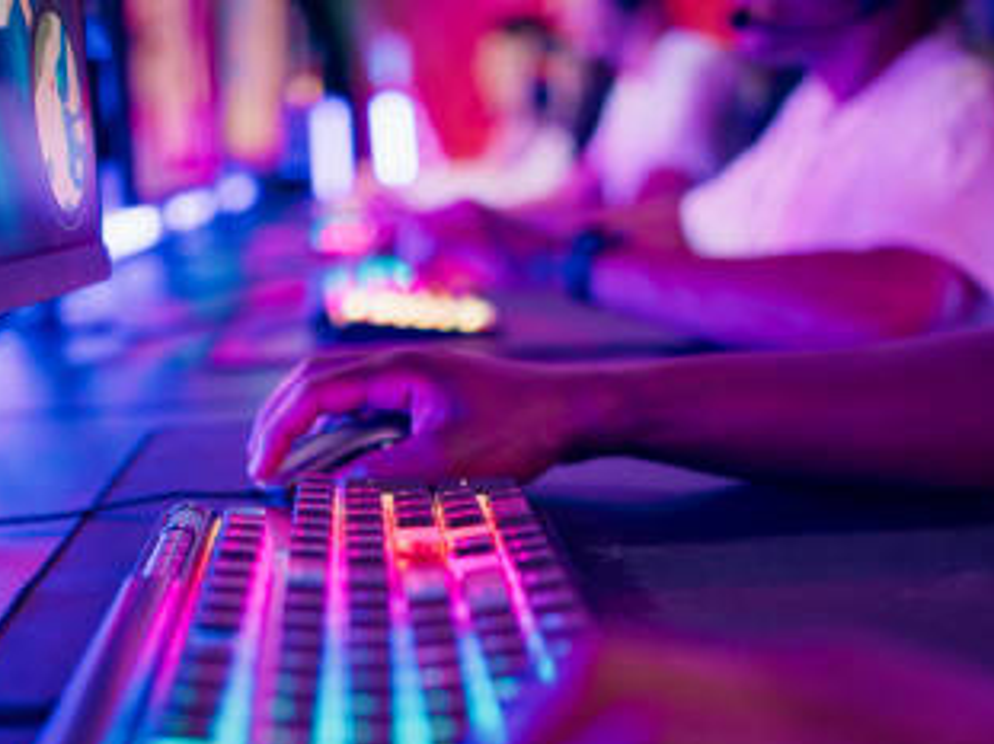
<question>For the log: distance between the gaming keyboard at (397, 304) and the computer mouse at (343, 442)?
A: 51.2 cm B: 31.1 cm C: 84.1 cm D: 138.3 cm</question>
<answer>A: 51.2 cm</answer>
<question>I want to know how far the computer mouse is from the camera.
A: 144.4 cm B: 690.6 cm C: 315.8 cm D: 66.0 cm</question>
<answer>D: 66.0 cm</answer>
<question>So how much further back is the gaming keyboard at (397, 304) than the spot at pixel (918, 397), then?
A: 21.3 cm B: 51.4 cm C: 33.1 cm</question>
<answer>B: 51.4 cm</answer>
